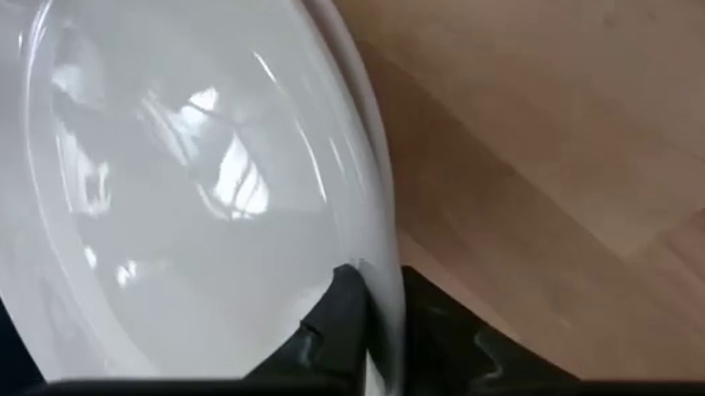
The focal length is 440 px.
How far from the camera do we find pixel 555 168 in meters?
0.126

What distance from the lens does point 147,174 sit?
0.166 m

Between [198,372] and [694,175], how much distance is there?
6.92 inches

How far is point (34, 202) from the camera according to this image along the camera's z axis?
0.202 m

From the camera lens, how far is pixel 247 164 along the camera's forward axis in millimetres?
142

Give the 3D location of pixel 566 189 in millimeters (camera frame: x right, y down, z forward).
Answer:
(61, -2, 127)

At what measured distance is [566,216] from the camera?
129 millimetres

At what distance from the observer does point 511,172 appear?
0.131m

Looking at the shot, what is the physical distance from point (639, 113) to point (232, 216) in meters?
0.123

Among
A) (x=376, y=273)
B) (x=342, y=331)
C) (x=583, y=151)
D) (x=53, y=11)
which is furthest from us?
(x=53, y=11)

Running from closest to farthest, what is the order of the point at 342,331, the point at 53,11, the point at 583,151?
1. the point at 342,331
2. the point at 583,151
3. the point at 53,11

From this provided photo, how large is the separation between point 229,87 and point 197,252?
0.063m

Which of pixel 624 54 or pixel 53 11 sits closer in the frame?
pixel 624 54

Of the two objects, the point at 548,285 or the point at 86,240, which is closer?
the point at 548,285

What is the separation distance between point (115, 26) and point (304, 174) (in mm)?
88

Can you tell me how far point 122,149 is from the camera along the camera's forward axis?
171 millimetres

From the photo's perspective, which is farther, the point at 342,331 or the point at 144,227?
the point at 144,227

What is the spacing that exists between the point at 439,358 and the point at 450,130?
0.261 ft

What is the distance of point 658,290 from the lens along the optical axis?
0.414ft

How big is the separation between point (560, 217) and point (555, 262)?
0.015 metres

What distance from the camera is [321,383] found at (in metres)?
0.036

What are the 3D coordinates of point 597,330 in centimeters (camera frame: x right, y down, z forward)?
(7.6, 4.1, 13.6)

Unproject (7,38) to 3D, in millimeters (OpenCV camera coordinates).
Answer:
(-138, -64, 173)
